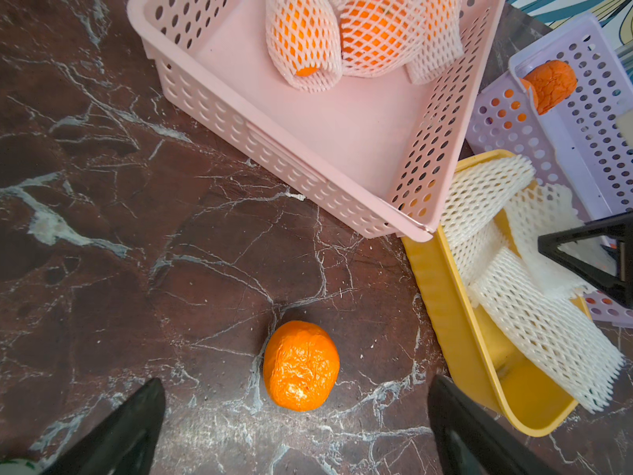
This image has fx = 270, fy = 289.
With the camera held level facing north, which way from centre lies the smooth yellow tray located at (514, 396), east or west?
Answer: East
Drag the smooth yellow tray located at (514, 396) horizontally toward the nearest side edge of the frame. Which of its sides is at the front, right or left?
Answer: Right
